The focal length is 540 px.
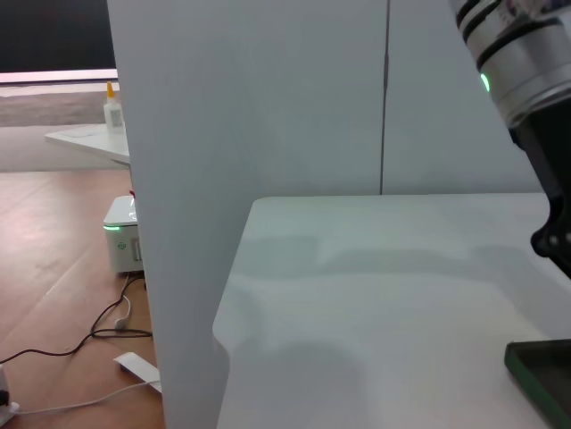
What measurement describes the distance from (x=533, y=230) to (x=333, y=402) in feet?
1.38

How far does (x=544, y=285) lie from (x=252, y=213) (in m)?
0.36

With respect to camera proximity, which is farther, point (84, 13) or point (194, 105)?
point (84, 13)

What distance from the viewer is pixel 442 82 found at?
29.27 inches

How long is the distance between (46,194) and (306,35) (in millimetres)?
2890

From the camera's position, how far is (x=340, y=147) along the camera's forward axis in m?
0.78

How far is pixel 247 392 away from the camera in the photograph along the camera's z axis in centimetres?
38.9

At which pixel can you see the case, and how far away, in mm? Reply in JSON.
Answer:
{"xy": [542, 376], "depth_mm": 385}

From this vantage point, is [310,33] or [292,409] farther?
[310,33]

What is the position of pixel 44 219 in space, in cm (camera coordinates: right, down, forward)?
(-128.6, 1.7, 283.5)

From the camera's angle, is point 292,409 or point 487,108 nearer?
point 292,409

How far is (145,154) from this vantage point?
771mm

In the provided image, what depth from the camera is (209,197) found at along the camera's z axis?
0.80m

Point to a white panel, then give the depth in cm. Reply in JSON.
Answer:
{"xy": [178, 223], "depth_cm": 81.8}

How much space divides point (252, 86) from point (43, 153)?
11.709 ft

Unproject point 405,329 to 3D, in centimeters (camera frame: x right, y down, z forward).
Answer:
(9.8, 9.8, 46.9)

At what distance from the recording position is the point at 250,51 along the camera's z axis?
716mm

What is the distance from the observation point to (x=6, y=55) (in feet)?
12.31

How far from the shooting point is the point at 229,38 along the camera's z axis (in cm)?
70.9
